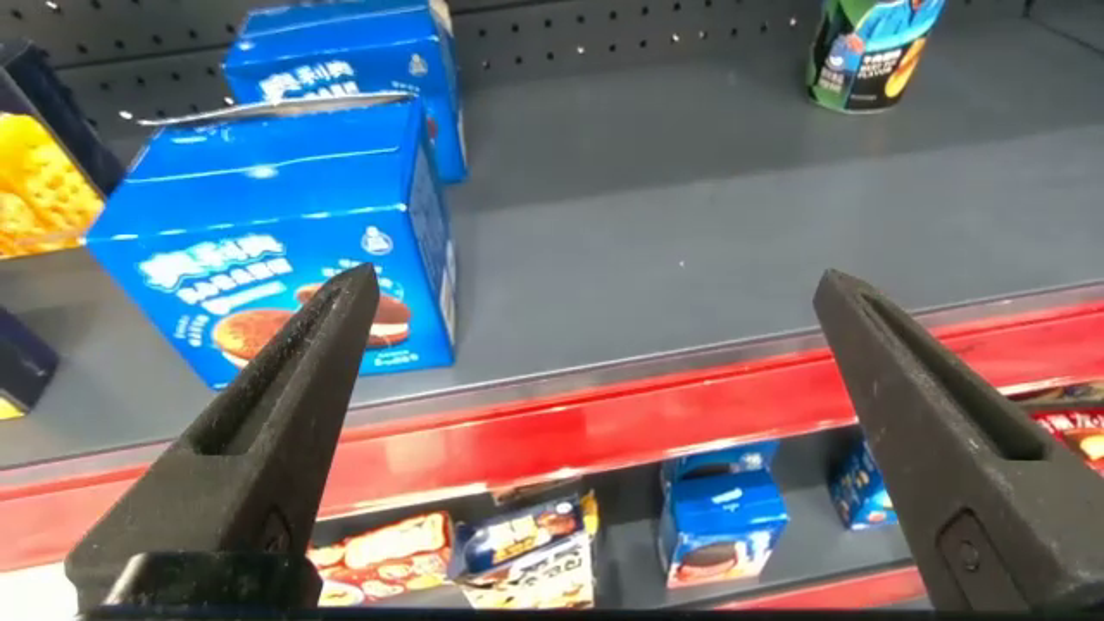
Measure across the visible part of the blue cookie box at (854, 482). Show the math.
Actual size ≈ 7.0 cm
Endpoints: (845, 455), (870, 525)
Size in the image = sqrt((870 - 845)^2 + (525 - 455)^2) = 74 px
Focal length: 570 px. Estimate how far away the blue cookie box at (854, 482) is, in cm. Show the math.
Depth = focal length * actual size / size in the image = 570 * 7.0 / 74 = 53.9 cm
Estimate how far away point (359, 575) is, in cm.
51.2
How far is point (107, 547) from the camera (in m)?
0.064
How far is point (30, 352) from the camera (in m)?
0.251
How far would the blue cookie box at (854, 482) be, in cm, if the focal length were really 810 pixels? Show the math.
Depth = focal length * actual size / size in the image = 810 * 7.0 / 74 = 76.6 cm
